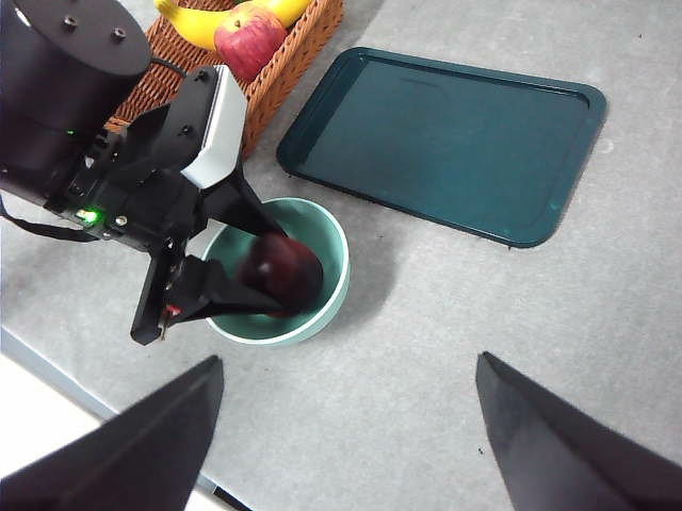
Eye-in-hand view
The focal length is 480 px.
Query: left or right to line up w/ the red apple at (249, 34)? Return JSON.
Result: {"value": "left"}
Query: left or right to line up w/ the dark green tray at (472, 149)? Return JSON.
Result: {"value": "right"}
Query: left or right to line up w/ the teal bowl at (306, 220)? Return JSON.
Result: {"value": "left"}
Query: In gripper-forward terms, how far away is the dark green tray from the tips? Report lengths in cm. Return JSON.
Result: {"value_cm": 32.0}
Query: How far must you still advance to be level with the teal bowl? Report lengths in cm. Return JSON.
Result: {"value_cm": 24.7}
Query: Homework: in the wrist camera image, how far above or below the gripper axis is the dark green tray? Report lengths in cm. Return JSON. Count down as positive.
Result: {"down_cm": -0.5}
